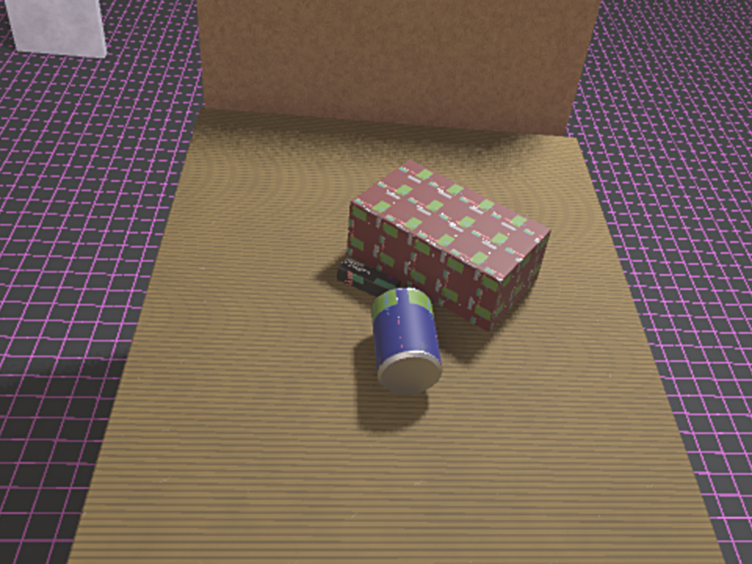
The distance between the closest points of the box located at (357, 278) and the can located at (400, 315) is 4.5 centimeters.
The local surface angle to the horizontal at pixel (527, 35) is 90°.
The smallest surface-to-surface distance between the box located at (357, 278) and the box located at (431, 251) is 1.5 centimeters.
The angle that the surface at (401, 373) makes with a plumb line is 0°.
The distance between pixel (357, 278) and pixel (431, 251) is 10.7 centimeters.
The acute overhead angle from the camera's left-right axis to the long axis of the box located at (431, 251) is 37°.
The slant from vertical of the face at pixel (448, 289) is 0°.
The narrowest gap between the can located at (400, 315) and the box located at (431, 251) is 4.8 centimeters.
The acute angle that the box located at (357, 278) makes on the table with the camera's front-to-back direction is 65°.
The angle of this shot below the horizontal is 43°.
